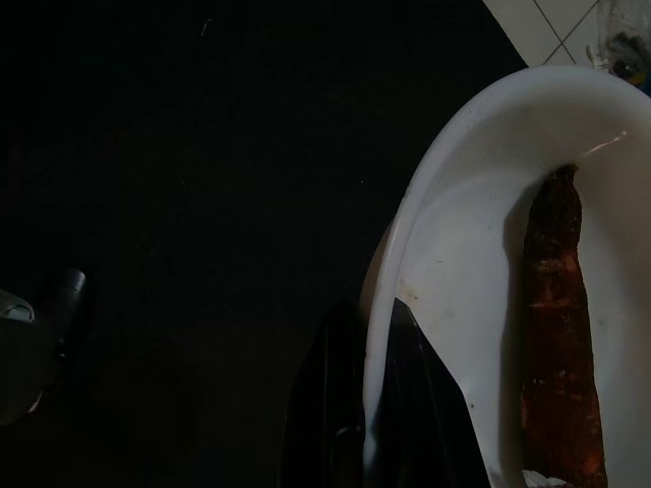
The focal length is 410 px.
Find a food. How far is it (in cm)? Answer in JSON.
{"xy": [561, 421], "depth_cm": 11.7}
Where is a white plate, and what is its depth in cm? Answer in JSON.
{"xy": [453, 249], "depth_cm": 12.4}
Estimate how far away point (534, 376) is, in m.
0.123
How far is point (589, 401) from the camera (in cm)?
11.8
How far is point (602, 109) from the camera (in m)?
0.109
